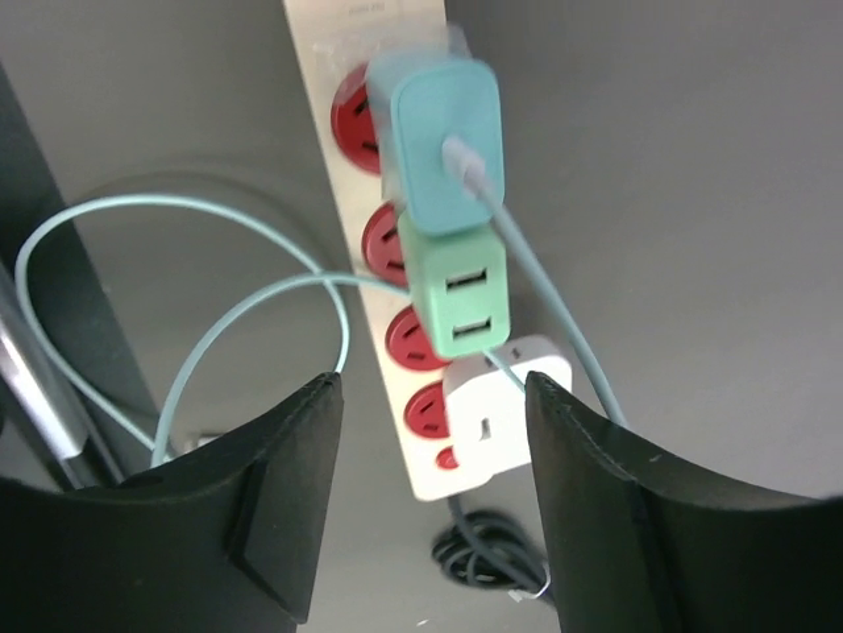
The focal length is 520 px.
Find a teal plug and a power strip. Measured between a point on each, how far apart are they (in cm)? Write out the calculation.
Teal plug: at (428, 95), depth ≈ 12.3 cm
Power strip: at (318, 20), depth ≈ 14.6 cm
Offset across the image ≈ 4.5 cm
Depth offset = 14.6 − 12.3 = 2.3 cm
Distance = √(offset across the image² + depth offset²) = √(4.5² + 2.3²) = 5.1 cm
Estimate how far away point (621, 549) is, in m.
0.072
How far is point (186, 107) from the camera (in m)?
0.175
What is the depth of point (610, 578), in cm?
7.6
